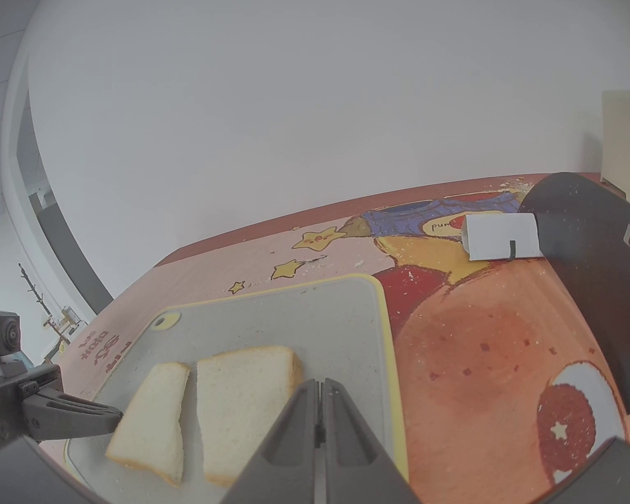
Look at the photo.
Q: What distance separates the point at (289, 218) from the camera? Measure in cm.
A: about 39.4 centimetres
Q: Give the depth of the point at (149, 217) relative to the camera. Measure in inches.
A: about 21.2 inches
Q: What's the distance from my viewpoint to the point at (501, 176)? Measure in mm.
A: about 280 millimetres
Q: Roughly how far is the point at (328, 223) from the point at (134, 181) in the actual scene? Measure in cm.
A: about 59.7 centimetres
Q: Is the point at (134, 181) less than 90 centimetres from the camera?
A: yes
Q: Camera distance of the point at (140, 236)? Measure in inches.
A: about 23.3 inches
